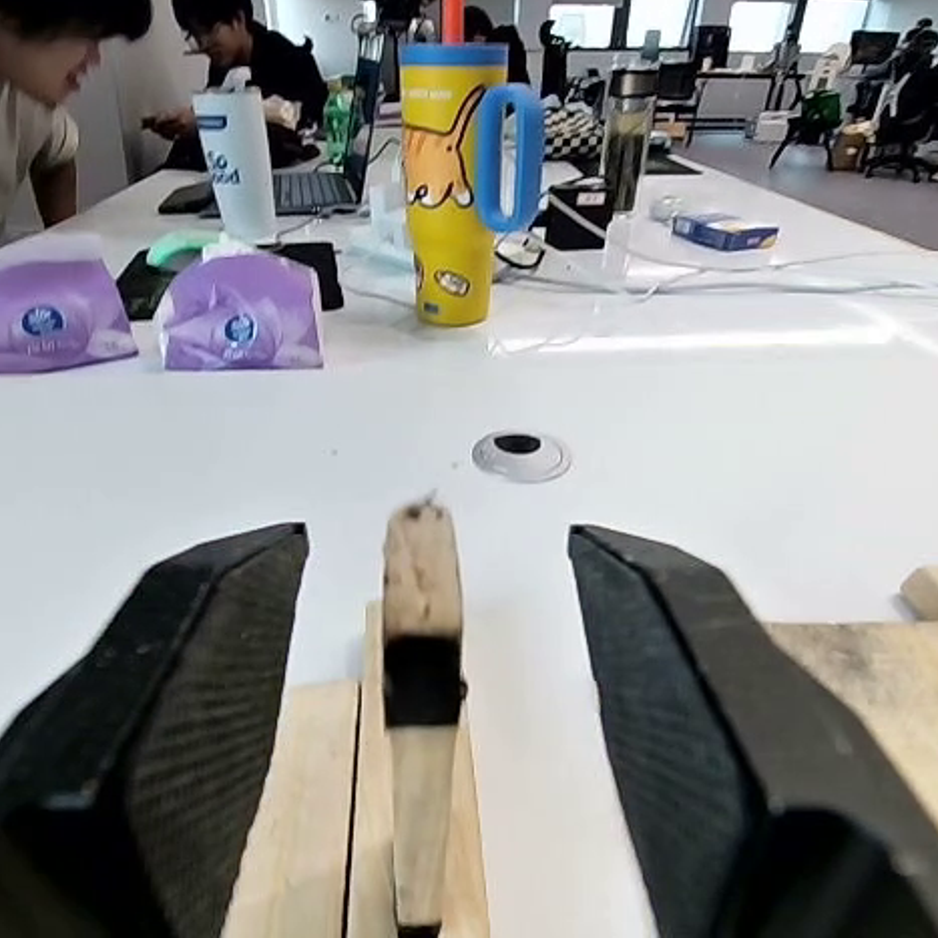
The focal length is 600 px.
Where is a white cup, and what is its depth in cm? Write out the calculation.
Pixel: (227, 115)
Edge pixels: (210, 170), (270, 162)
Size in pixels = sqrt((270 - 210)^2 + (170 - 162)^2) = 61 px
Actual size ≈ 8.0 cm
Depth = focal length * actual size / size in pixels = 600 * 8.0 / 61 = 78.7 cm
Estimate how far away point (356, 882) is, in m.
0.161
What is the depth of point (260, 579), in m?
0.082
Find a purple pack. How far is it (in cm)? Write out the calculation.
Pixel: (37, 306)
Edge pixels: (15, 246), (48, 370)
Size in pixels = sqrt((48 - 15)^2 + (370 - 246)^2) = 128 px
Actual size ≈ 9.8 cm
Depth = focal length * actual size / size in pixels = 600 * 9.8 / 128 = 45.9 cm
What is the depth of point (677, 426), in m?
0.399
